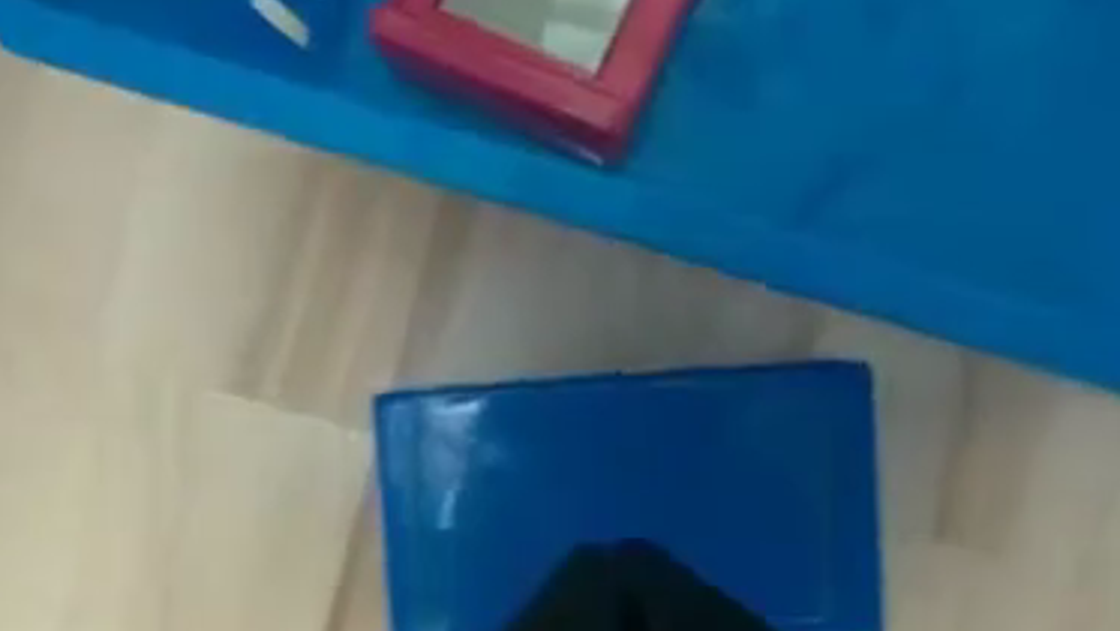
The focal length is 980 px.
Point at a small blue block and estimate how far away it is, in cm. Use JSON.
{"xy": [710, 464], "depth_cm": 11.6}
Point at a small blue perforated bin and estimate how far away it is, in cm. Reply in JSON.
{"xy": [1070, 121], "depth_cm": 12.3}
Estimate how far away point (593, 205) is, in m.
0.075
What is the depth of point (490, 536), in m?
0.117
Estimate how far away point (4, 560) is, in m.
0.135
